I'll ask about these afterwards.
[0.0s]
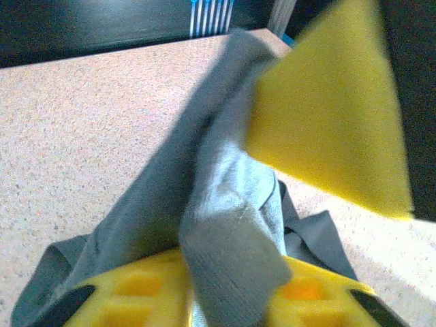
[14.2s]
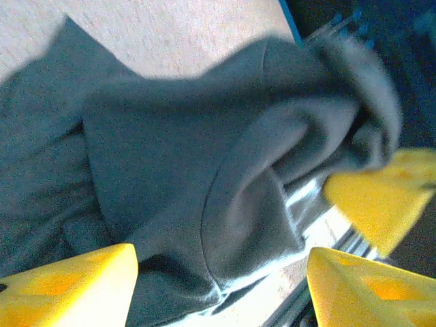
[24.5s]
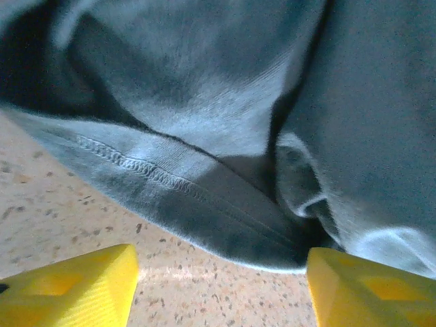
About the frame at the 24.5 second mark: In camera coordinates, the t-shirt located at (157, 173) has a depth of 4.2 inches.
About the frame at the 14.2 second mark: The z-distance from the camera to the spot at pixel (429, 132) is 21.7 inches.
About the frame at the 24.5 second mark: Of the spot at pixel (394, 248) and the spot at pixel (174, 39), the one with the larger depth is the spot at pixel (394, 248).
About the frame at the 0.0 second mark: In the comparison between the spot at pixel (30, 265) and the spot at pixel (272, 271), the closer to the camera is the spot at pixel (272, 271).
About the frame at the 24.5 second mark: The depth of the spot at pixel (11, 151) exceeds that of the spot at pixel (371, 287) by 0.9 inches.
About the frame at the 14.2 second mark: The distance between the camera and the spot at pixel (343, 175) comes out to 4.8 inches.
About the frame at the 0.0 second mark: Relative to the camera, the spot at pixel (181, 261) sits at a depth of 3.0 inches.
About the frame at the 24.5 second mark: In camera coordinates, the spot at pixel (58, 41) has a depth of 3.0 inches.
